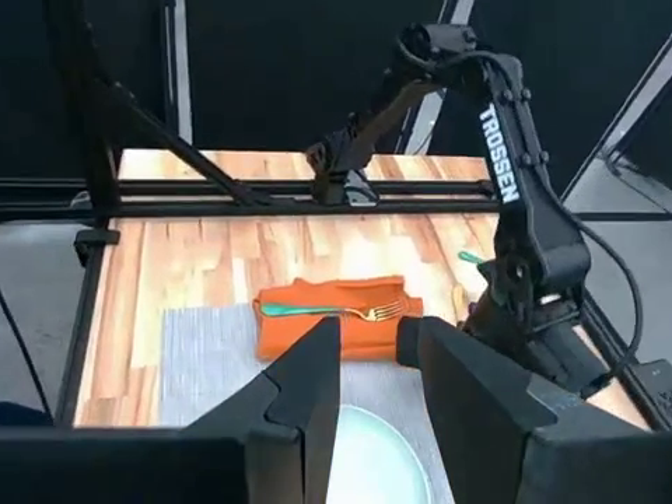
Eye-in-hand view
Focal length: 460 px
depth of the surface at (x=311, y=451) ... 6.2cm
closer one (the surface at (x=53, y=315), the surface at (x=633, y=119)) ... The surface at (x=53, y=315)
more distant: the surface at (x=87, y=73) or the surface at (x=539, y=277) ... The surface at (x=87, y=73)
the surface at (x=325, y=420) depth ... 7.4cm
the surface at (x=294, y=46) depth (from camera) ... 139.3cm
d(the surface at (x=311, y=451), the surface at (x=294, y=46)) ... 149.0cm
